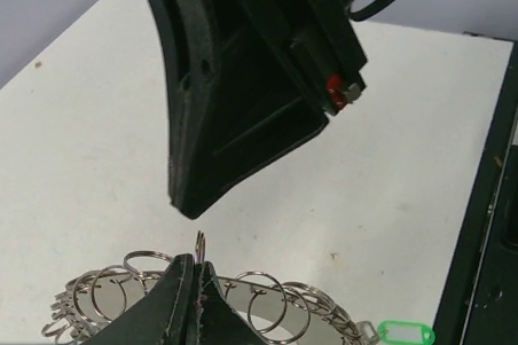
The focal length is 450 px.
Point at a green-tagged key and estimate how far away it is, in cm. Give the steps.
Position in the image: (398, 332)
Endpoints: (378, 331), (434, 336)
Size in the image = sqrt((434 - 378)^2 + (336 - 331)^2) = 56 px
Actual size: about 4.9 cm
Distance = focal length * actual size / size in the image = 450 * 4.9 / 56 = 39.4 cm
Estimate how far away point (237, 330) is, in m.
0.087
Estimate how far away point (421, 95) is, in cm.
58.5
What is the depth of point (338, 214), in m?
0.497
